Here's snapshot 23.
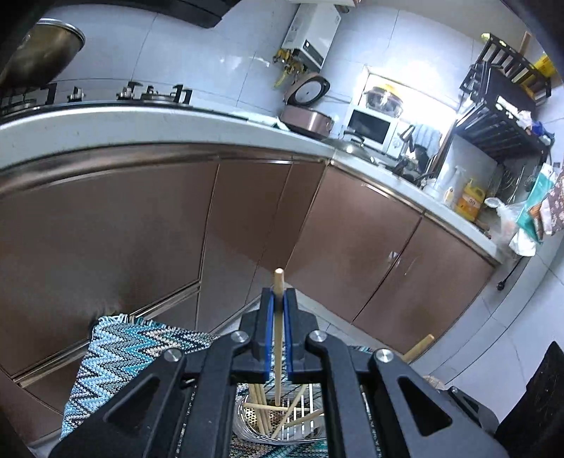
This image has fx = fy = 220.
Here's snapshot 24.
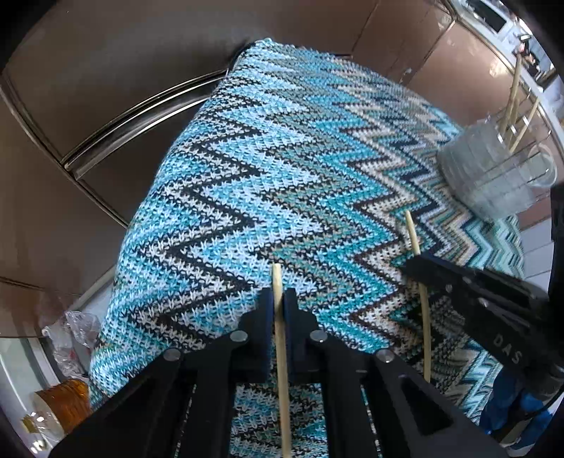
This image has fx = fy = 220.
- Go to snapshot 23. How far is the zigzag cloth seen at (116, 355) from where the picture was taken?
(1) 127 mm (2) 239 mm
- (2)
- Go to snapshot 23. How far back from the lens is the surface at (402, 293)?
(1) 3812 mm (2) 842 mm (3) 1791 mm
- (2)
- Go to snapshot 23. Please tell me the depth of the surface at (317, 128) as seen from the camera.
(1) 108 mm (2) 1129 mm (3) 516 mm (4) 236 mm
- (2)
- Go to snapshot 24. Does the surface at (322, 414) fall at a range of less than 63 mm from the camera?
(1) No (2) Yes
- (1)
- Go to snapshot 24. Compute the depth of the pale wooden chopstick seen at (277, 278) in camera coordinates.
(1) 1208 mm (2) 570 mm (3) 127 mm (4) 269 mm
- (3)
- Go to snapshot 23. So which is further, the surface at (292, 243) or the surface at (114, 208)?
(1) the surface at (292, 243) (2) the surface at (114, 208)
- (1)
